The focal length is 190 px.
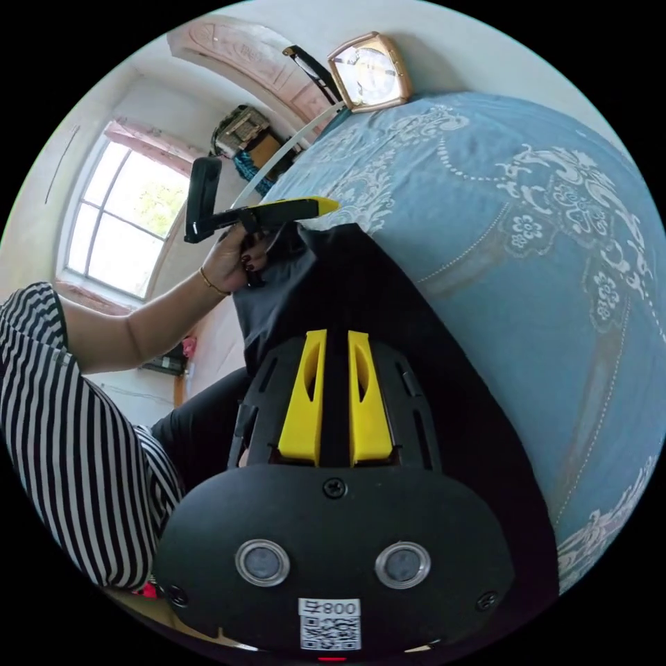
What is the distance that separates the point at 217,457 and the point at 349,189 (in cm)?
58.5

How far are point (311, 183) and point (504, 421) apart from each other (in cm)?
64.7

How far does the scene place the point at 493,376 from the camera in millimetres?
128

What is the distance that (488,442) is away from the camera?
0.366 feet

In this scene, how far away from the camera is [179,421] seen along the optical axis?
0.984 feet

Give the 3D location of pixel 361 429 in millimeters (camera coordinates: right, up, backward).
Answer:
(10, -32, -67)

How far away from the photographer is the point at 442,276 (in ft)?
0.589

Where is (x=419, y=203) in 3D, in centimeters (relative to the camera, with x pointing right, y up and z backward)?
(11.7, 19.2, -21.8)

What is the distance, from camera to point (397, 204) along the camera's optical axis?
0.242m

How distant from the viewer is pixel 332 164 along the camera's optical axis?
1.366 ft

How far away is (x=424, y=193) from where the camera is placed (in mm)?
217

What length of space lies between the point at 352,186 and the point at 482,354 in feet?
1.282

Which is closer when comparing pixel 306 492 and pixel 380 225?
pixel 306 492

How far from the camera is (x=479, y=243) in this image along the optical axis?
0.159 m

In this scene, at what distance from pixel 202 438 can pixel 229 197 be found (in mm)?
3025

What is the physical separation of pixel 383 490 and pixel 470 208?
0.924ft

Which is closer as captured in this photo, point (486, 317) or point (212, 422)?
point (486, 317)

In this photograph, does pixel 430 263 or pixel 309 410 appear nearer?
pixel 309 410

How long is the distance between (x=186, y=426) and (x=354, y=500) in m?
0.412

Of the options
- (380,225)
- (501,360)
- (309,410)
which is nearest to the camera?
(309,410)

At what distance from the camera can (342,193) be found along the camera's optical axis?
338 millimetres

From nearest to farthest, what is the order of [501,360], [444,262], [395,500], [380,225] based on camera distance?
1. [395,500]
2. [501,360]
3. [444,262]
4. [380,225]

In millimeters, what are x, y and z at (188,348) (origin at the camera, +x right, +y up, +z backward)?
(-2598, -132, -2856)
